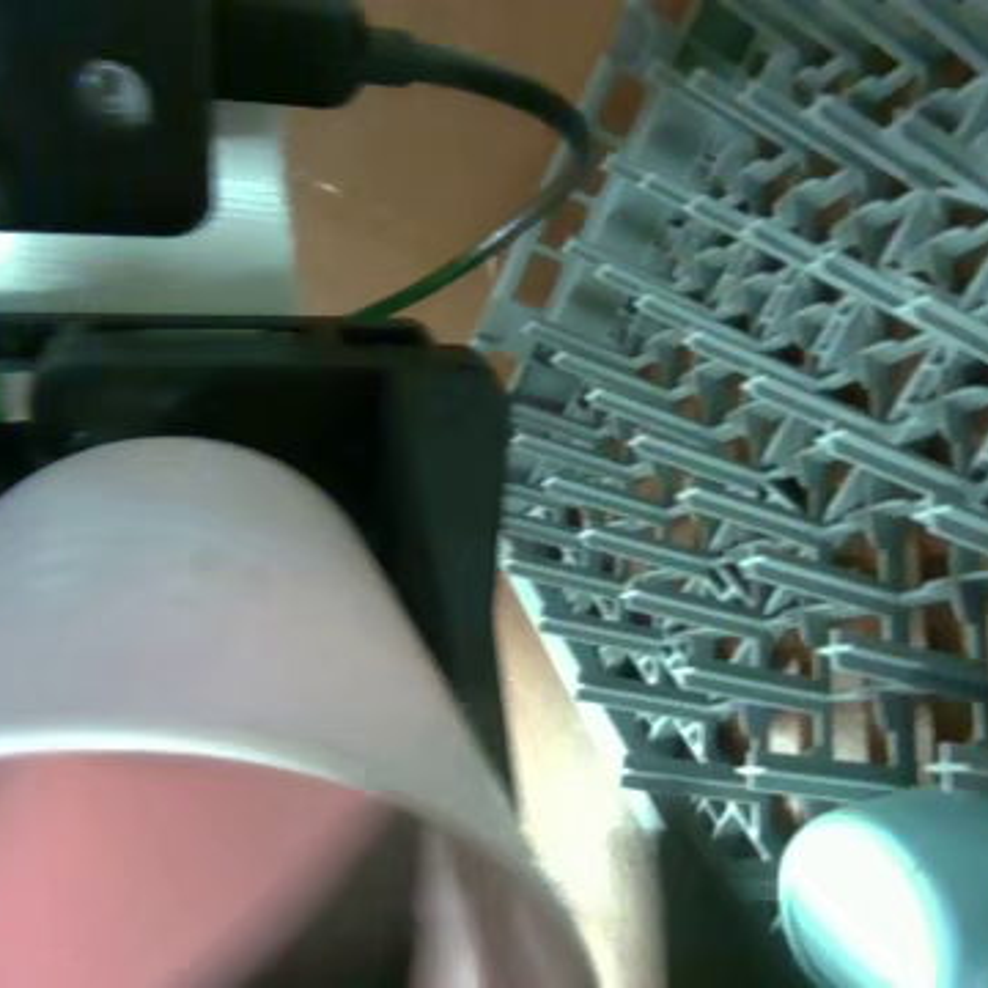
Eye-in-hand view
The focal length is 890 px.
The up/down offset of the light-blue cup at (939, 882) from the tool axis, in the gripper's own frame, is 117 millimetres down.
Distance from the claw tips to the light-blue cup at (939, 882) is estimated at 184 millimetres.
